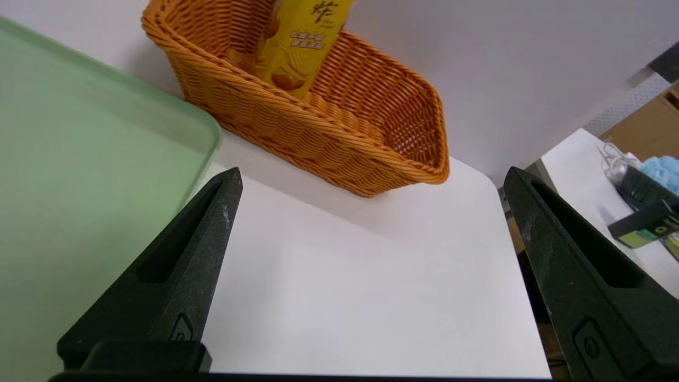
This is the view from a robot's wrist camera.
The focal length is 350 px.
[request] Give me the range from the camera to the box at (302,42). Answer in cm.
[reply] 31.0
[request] How far apart, point to point, are the box at (302,42) and the spot at (417,27)? Answer in cm.
[reply] 17.2
[request] In this picture, how far from the camera is the orange basket at (318,133)? Answer in cm.
[reply] 30.0
[request] From the camera, how far is the spot at (83,180)? Answer in cm.
[reply] 24.5
[request] camera to the spot at (264,55) distance pls
Answer in cm.
[reply] 32.3
[request] Estimate depth: the spot at (644,19). Answer in cm.
[reply] 37.4
[request] How much distance separates the camera from the spot at (26,363)? Answer in cm.
[reply] 17.8
